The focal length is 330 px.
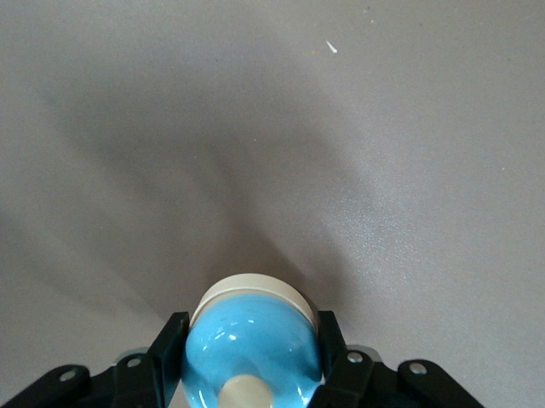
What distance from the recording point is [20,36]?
14.6cm

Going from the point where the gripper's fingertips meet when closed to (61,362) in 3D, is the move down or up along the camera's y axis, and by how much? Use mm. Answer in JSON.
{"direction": "down", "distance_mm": 21}

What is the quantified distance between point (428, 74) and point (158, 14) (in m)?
0.12

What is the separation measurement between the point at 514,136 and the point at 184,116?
0.15m

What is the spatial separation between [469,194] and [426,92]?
52 mm

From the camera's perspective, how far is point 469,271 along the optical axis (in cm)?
15.9

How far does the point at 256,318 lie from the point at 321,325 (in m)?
0.03

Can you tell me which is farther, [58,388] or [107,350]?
[107,350]

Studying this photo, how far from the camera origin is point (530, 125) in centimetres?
15.0

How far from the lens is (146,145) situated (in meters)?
0.15

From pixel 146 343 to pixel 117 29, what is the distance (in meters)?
0.15

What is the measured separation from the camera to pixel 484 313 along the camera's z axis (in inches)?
6.36

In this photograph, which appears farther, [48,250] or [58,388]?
[48,250]

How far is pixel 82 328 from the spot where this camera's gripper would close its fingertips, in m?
0.09

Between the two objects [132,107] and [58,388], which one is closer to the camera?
[58,388]

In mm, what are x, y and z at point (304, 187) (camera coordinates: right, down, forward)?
(14, -8, 154)

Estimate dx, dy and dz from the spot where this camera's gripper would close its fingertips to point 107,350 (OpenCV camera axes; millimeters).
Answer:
(-74, 14, 2)

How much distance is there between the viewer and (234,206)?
0.16m

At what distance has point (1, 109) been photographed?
0.15m

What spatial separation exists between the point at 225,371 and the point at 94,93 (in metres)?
0.13

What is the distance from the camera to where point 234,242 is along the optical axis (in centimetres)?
15.8

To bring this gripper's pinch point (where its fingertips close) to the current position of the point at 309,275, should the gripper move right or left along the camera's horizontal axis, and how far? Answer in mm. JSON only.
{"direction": "right", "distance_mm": 28}

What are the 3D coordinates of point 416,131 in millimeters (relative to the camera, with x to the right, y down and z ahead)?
(65, -34, 151)

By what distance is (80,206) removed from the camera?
6.14 inches

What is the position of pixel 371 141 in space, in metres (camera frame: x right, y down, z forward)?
(0.045, -0.029, 0.152)
